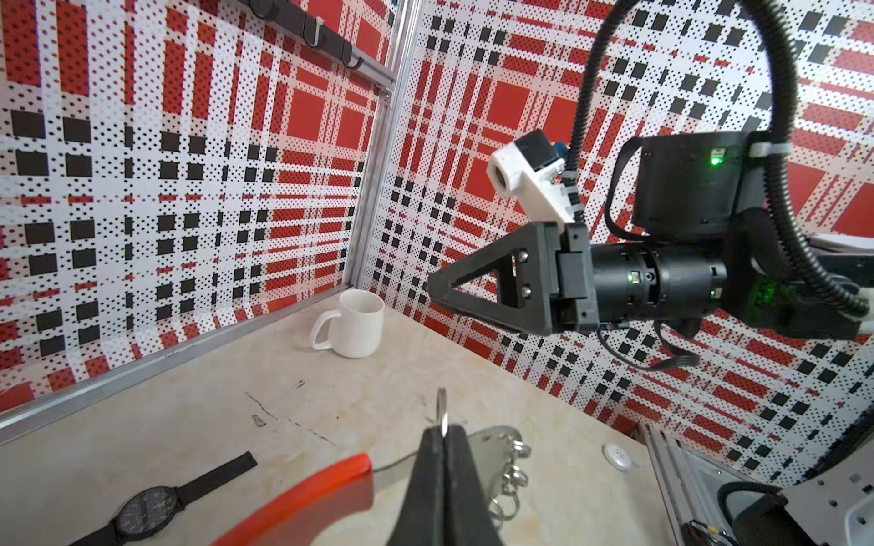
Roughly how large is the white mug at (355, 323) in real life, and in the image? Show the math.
Real span ≈ 10.5 cm
Edges: (320, 315), (381, 330)
Span in pixels = √((381 − 320)² + (330 − 315)²) = 63 px
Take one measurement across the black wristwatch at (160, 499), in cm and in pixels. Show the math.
Real span ≈ 3.5 cm
Edges: (152, 487), (173, 517)
Span in pixels = √((173 − 152)² + (517 − 487)²) = 37 px
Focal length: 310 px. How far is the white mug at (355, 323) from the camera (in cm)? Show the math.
Distance from the camera = focal length × real span / span in pixels = 310 × 10.5 / 63 = 51.7 cm
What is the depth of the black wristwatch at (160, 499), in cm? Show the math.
Distance from the camera = focal length × real span / span in pixels = 310 × 3.5 / 37 = 29.3 cm
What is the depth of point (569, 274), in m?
0.188
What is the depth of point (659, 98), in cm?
52.4
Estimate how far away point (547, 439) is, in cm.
52.1
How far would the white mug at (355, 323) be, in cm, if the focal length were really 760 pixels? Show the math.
Distance from the camera = focal length × real span / span in pixels = 760 × 10.5 / 63 = 126.7 cm
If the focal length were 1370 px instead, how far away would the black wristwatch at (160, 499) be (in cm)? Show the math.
Distance from the camera = focal length × real span / span in pixels = 1370 × 3.5 / 37 = 129.6 cm
